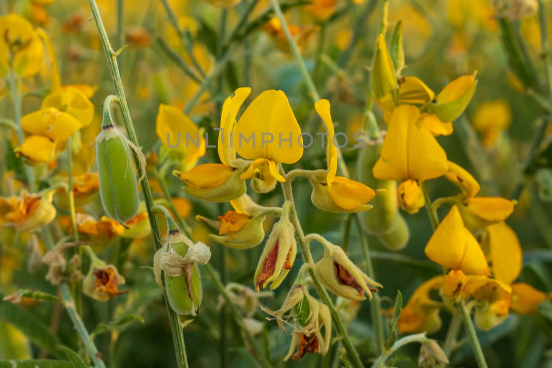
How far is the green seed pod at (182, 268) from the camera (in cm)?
44.5
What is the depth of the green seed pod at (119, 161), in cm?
44.6
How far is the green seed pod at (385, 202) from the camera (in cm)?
50.1
